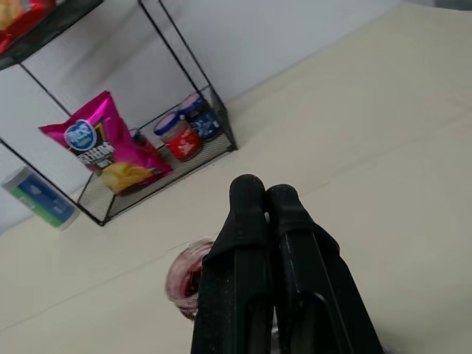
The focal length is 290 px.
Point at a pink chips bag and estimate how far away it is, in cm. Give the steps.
Position in the image: (96, 136)
Endpoints: (76, 113), (136, 186)
Size in pixels = √((136 − 76)² + (186 − 113)²) = 94 px
Physical size ≈ 16.0 cm
Distance from the camera = focal length × physical size ÷ size in pixels = 290 × 16.0 ÷ 94 = 49.4 cm
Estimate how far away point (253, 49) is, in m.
0.618
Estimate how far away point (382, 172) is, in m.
0.297
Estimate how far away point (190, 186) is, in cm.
47.5
